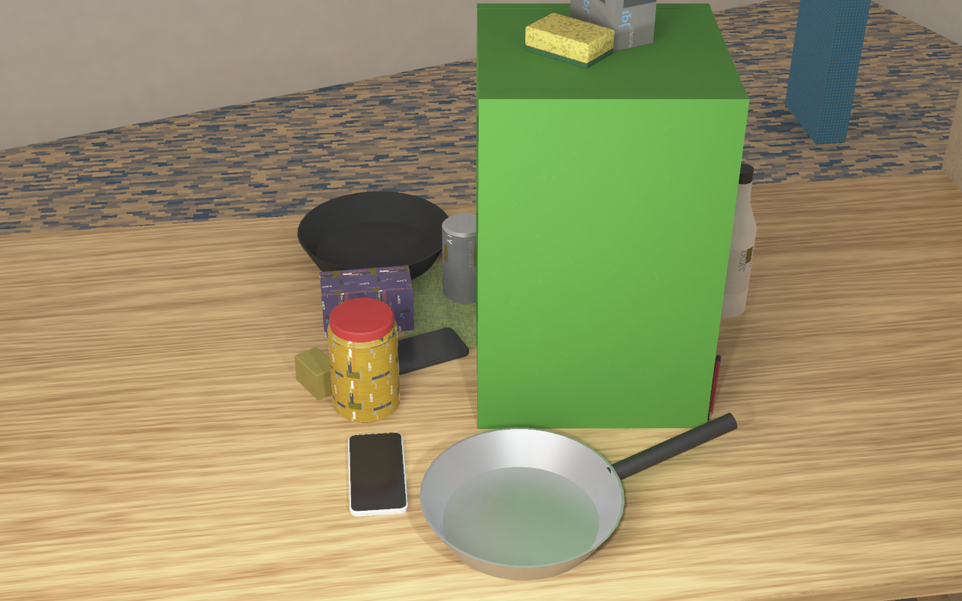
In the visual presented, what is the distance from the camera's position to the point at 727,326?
188.3 centimetres

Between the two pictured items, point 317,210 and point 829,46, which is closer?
point 317,210

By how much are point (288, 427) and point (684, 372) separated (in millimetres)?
515

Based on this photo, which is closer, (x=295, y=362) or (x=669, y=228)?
(x=669, y=228)

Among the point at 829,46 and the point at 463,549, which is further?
the point at 829,46

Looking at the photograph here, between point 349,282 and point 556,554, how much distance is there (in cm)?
54.4

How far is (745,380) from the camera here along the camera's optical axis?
1.777 m

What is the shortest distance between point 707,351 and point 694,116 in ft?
1.070

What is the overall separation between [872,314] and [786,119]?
221.2cm

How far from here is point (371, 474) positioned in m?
1.602

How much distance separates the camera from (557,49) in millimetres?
1507

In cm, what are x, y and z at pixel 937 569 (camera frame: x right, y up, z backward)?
(52.2, -30.8, -148.4)

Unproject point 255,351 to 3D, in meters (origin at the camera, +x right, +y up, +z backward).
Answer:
(-0.318, -0.072, -1.826)

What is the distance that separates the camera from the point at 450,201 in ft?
11.735

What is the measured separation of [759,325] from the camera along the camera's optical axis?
1.885m

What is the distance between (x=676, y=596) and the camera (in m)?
1.448

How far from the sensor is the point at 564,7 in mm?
1649
